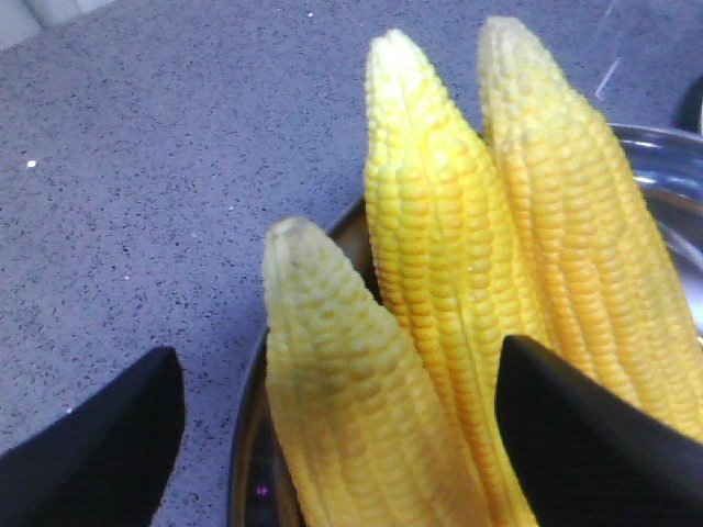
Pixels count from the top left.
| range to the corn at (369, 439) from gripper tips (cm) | 1.8 |
